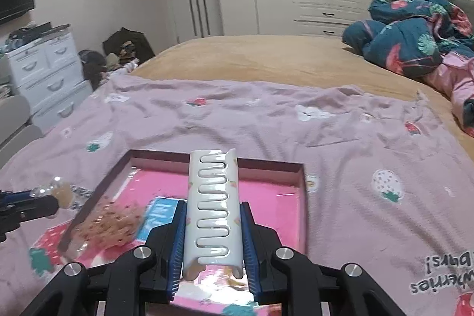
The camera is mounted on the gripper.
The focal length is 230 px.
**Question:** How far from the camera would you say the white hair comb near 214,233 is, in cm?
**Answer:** 10.0 centimeters.

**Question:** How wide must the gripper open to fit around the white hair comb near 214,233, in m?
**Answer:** 0.025 meters.

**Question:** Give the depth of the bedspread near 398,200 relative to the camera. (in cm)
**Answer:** 25.8 centimeters.

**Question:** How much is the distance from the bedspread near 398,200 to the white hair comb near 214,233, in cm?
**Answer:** 32.2 centimeters.

